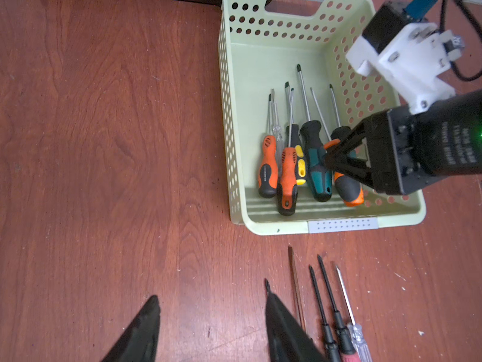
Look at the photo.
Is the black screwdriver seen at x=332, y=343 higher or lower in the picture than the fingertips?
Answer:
lower
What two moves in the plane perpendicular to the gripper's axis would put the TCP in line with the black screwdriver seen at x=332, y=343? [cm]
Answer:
14.2 cm right, 18.5 cm down
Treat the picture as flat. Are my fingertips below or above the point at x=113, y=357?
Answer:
above
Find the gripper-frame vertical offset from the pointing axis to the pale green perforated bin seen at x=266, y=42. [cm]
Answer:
13.2 cm up
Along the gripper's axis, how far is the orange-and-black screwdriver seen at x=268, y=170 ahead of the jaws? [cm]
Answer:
18.4 cm
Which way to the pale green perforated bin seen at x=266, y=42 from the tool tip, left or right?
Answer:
right
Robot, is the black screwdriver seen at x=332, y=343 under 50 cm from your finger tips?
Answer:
yep
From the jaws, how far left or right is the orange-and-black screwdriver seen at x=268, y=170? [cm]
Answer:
6.9 cm right
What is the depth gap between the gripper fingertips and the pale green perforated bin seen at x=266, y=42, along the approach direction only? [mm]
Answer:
332 mm
